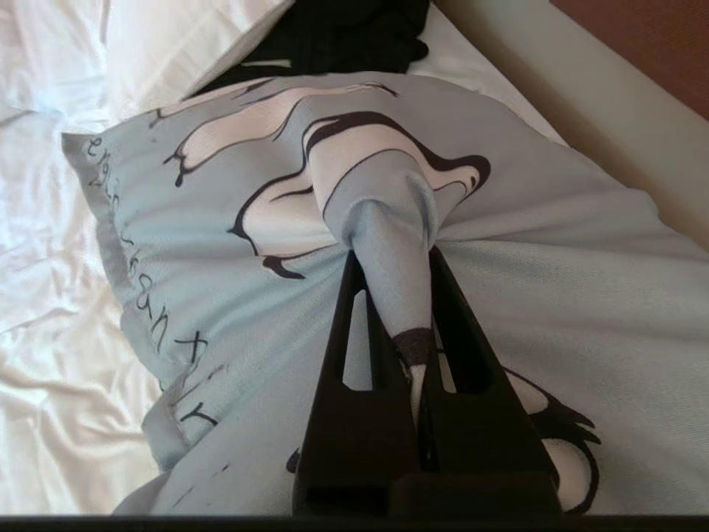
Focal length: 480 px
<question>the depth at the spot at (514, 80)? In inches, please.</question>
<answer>Somewhere near 30.9 in.</answer>
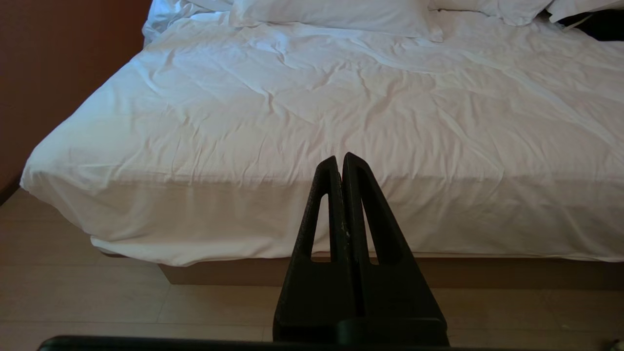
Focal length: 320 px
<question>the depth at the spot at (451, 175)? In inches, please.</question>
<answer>Somewhere near 24.9 in.</answer>
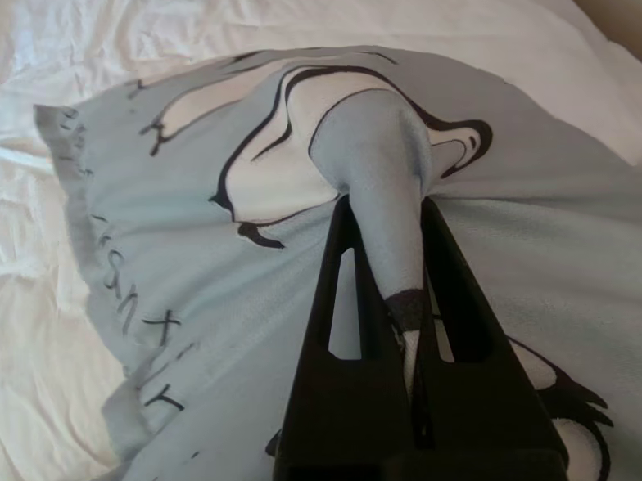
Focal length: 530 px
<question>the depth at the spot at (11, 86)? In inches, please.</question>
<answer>Somewhere near 38.0 in.</answer>
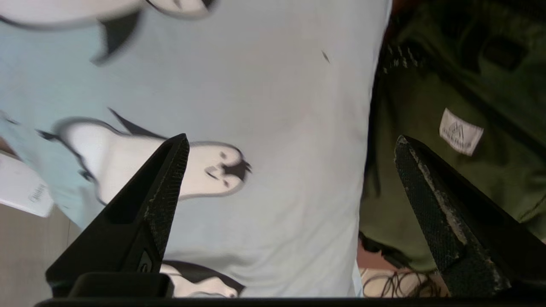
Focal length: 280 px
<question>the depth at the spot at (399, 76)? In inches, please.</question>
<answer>Somewhere near 14.1 in.</answer>
